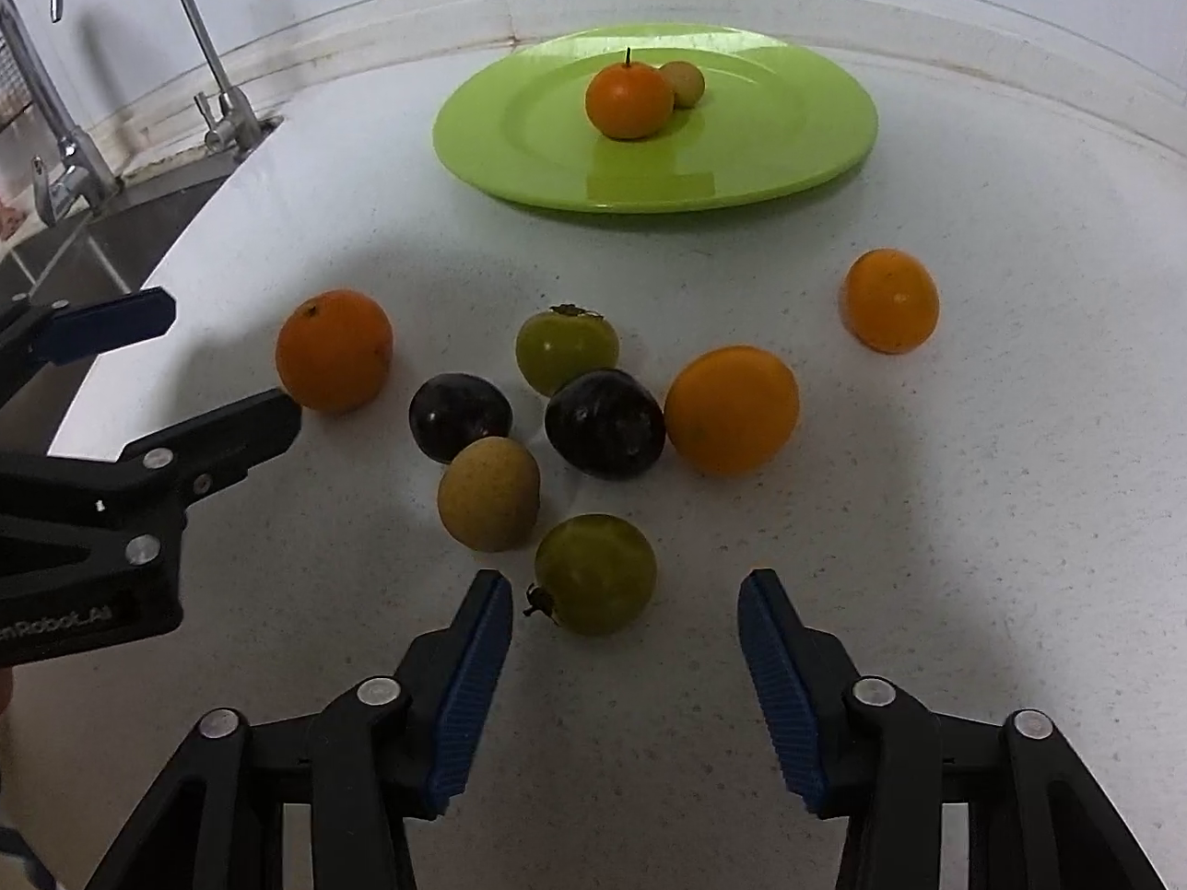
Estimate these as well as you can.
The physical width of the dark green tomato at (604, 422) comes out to 0.03 m.
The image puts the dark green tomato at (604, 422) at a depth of 0.14 m.
